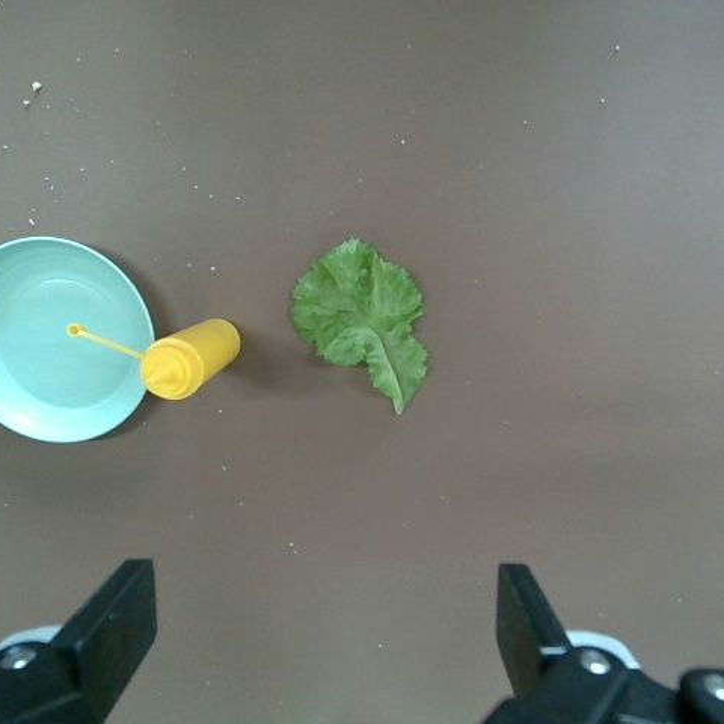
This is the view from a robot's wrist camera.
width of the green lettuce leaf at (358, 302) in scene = 5.6 inches
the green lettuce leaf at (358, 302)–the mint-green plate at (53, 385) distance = 12.5 inches
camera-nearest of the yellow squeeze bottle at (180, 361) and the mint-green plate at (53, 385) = the yellow squeeze bottle
